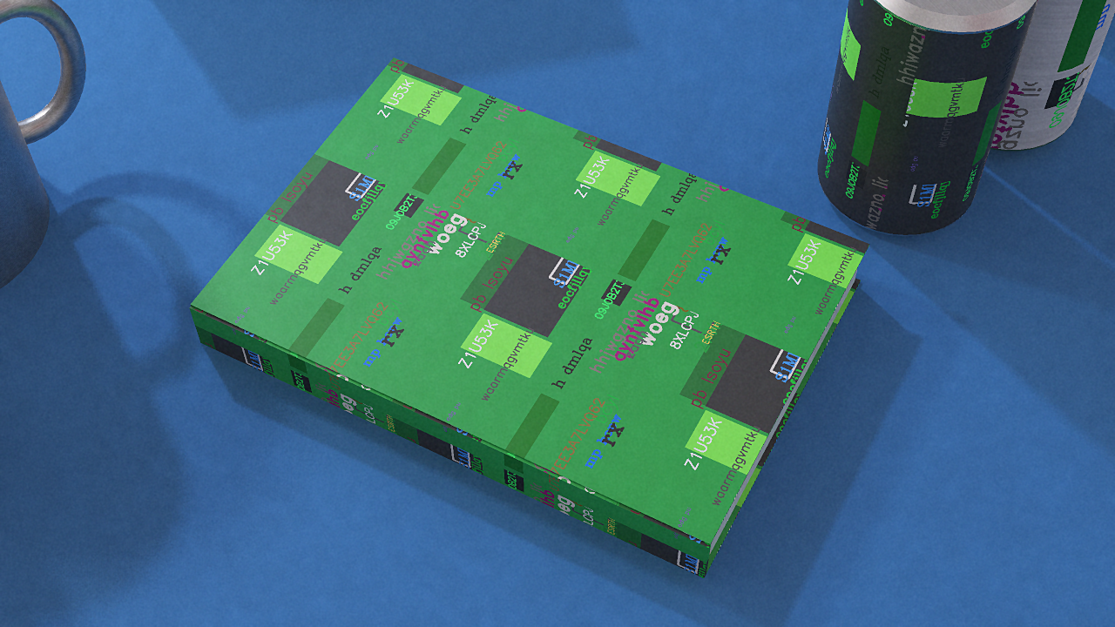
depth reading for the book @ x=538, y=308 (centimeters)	60
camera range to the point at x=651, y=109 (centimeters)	69
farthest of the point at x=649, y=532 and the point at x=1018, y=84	point at x=1018, y=84
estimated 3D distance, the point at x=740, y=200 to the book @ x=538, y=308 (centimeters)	10
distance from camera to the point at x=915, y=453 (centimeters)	59
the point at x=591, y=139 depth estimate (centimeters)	65
